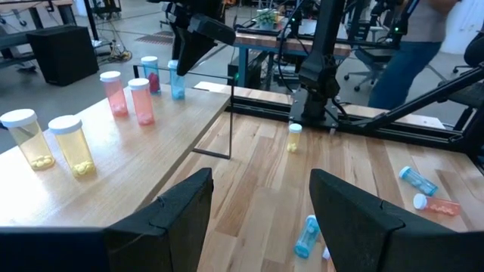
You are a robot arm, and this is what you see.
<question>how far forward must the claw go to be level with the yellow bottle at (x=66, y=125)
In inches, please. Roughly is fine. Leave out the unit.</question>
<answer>5</answer>
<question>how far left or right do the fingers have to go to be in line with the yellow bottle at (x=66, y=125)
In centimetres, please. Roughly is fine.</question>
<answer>18 left</answer>
